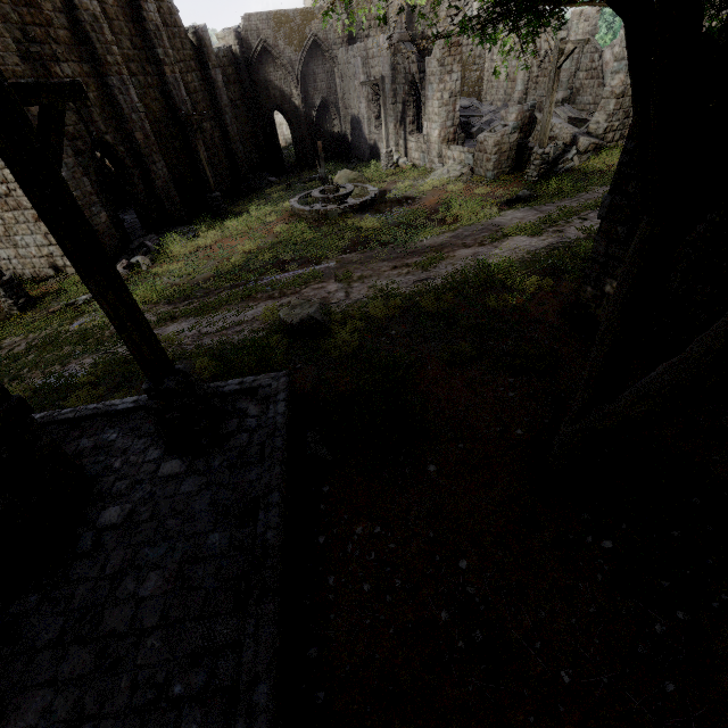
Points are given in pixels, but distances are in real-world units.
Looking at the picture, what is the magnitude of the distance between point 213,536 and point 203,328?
6836mm

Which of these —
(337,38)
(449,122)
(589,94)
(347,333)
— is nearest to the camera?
(347,333)

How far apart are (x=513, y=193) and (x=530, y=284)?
7.85m

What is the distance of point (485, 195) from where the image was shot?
51.7 ft

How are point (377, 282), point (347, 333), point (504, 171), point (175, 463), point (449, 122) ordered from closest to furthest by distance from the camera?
point (175, 463) < point (347, 333) < point (377, 282) < point (504, 171) < point (449, 122)

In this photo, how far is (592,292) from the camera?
302 inches

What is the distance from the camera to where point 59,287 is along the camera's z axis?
14.4 meters

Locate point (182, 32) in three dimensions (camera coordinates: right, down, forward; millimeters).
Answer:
(-10047, -18361, 20156)

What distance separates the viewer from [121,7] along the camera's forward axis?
52.8 ft

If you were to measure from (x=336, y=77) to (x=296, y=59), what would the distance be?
3.48 m

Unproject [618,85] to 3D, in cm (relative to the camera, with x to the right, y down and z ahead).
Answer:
(1215, -1329, 1739)

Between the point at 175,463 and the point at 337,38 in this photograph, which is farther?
the point at 337,38

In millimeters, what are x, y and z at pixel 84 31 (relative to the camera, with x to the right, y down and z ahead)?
(-10860, -12940, 14156)

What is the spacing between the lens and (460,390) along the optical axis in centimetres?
711

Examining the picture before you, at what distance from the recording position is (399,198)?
1700cm

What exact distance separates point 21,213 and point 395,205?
1511 centimetres

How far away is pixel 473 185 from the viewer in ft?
55.0

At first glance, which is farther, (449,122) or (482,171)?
(449,122)

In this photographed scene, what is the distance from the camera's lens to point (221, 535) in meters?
4.73

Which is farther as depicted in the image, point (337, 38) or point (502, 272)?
point (337, 38)

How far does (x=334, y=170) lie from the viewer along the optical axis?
84.0 feet

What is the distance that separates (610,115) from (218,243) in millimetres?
19884

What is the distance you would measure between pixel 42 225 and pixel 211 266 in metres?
7.30
